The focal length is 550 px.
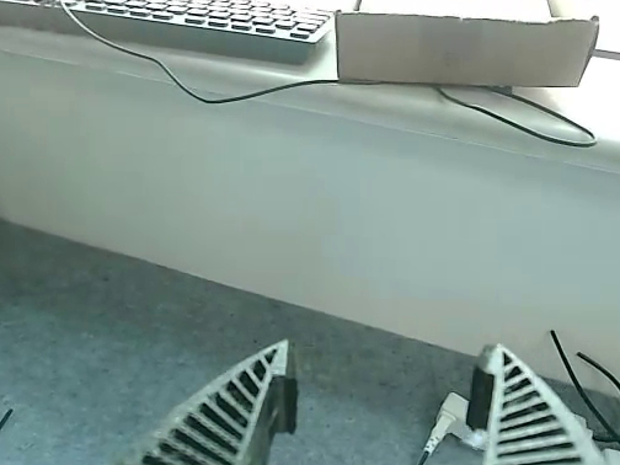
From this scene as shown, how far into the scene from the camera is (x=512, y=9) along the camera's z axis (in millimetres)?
450

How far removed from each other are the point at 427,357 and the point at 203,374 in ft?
0.73

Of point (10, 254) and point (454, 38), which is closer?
point (454, 38)

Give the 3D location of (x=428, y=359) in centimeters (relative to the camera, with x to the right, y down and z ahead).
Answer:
(12.0, 12.8, 55.0)

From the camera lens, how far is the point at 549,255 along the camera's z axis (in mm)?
458

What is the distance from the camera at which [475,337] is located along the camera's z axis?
53.8 centimetres

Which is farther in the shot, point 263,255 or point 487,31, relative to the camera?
point 263,255

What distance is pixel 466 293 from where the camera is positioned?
513mm

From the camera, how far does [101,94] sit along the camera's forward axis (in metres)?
0.55

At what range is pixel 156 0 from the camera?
0.49 m

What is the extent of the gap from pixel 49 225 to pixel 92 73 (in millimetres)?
245

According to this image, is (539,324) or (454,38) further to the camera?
(539,324)

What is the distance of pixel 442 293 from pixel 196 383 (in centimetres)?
24.9

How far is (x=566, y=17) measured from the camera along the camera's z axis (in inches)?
16.35

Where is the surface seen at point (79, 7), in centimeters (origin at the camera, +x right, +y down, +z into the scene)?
(-18.5, -18.1, 46.7)

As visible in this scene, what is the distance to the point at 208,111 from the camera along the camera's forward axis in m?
0.51
